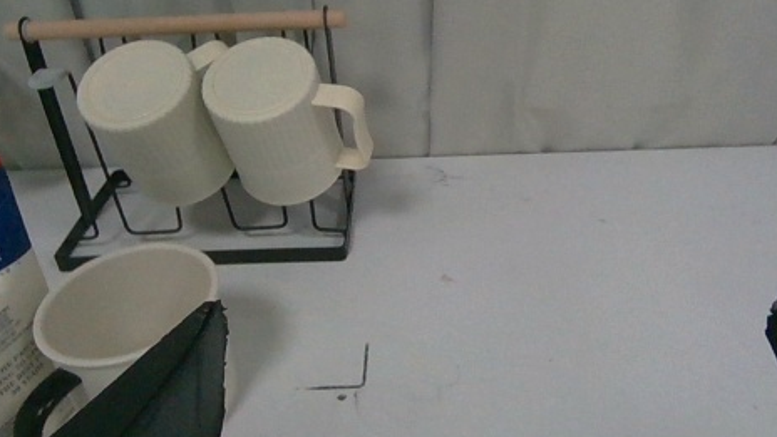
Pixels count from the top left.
Please estimate how far the cup at [121, 317] lies ahead of the gripper tips along its pointing axis. Use a full sentence.
=> The along-axis distance from the fingertips to the cup at [121, 317] works out to 21.8 cm.
To grab the cup at [121, 317], do I steer left or right? Use a full sentence.
=> With the gripper as reference, the cup at [121, 317] sits to the left.
